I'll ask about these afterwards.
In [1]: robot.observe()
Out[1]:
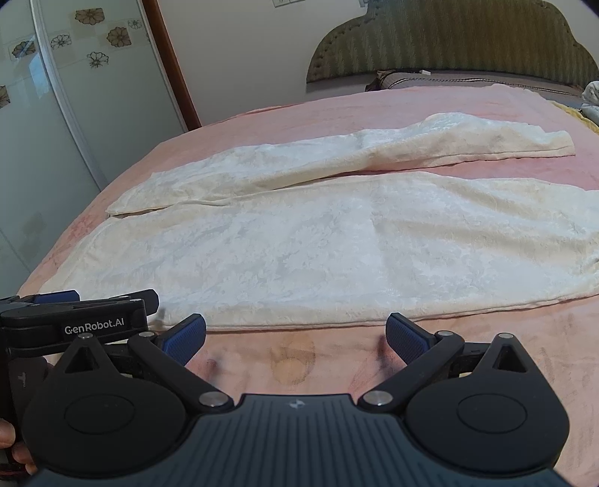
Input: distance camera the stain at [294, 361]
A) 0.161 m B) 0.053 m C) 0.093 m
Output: A
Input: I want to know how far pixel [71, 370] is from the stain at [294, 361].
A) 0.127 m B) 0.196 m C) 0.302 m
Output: A
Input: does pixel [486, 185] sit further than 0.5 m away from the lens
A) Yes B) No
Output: B
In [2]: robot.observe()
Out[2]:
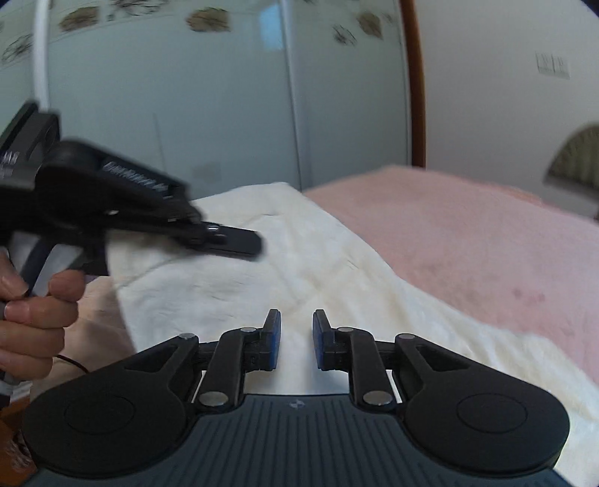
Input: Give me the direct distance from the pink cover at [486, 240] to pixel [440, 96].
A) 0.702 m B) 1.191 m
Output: B
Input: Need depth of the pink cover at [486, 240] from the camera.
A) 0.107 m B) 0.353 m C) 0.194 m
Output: B
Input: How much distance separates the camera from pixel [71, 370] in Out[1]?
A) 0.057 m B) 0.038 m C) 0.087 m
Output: A
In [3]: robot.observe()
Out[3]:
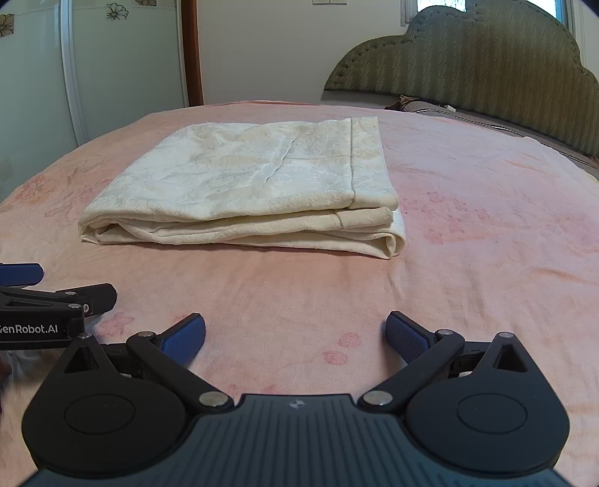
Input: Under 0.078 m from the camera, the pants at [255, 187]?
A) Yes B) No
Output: B
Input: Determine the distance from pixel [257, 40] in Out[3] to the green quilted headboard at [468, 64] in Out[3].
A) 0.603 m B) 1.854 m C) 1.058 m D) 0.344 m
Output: C
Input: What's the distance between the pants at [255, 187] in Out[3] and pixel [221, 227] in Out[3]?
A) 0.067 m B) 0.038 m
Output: B
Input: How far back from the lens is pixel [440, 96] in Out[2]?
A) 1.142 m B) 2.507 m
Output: A
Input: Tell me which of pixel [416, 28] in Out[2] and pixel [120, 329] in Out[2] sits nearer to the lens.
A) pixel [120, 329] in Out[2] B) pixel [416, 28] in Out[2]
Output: A
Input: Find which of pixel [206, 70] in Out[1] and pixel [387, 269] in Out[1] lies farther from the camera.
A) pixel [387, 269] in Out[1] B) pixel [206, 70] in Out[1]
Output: B
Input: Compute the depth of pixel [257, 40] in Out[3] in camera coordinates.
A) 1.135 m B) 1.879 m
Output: A
